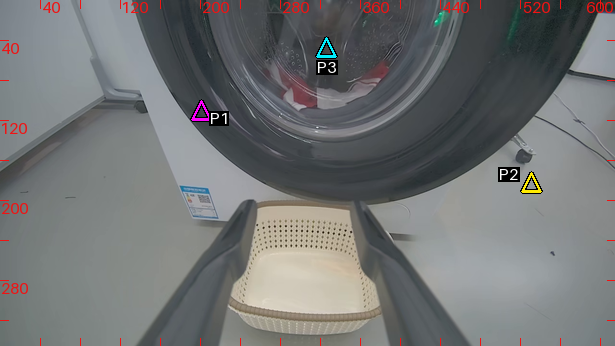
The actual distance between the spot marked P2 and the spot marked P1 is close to 1101 mm.
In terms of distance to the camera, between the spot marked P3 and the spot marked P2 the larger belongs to the spot marked P2.
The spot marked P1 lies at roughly 354 mm from the camera.
